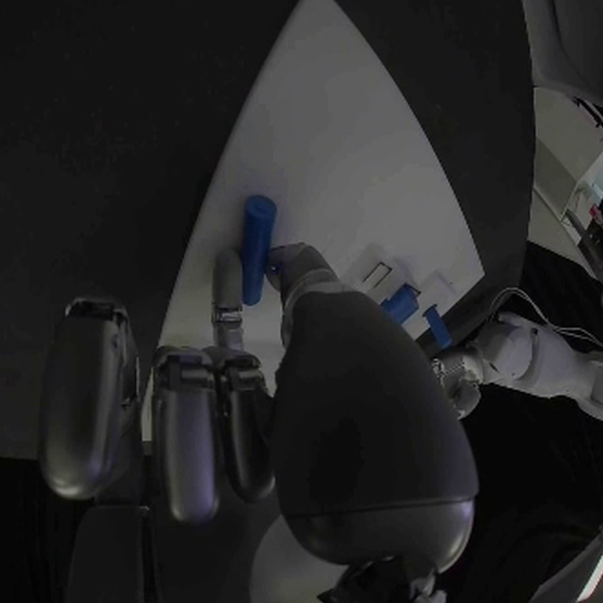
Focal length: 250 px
How far is point (157,101) from me, looking through this camera? A rough figure will do. Tell me briefly.
Point (157,101) appears at a camera distance of 0.07m.
Does point (383,152) lie farther from the camera than point (254,75)?
yep
Which of point (372,265) and point (62,226) is at the greater distance from the camera? Tell me briefly.
Between point (62,226) and point (372,265), the one that lies farther from the camera is point (372,265).
From where this photo was taken, how far away is point (385,286)? A rough figure will do. Tell me briefly.
Point (385,286) sits 0.19m from the camera.
What is the distance between point (157,101) and point (323,210), measured point to point? A rough figure will do. Tell me briefly.
The 3D distance between point (157,101) and point (323,210) comes to 0.09m.
Estimate the real-world distance between point (254,75) and point (385,286). A rough figure will do. Tell me briefly.
The actual distance between point (254,75) and point (385,286) is close to 0.15m.
How much distance separates the camera from point (323,210)? A rough figure will do. Tell me briefly.
Point (323,210) appears at a camera distance of 0.13m.
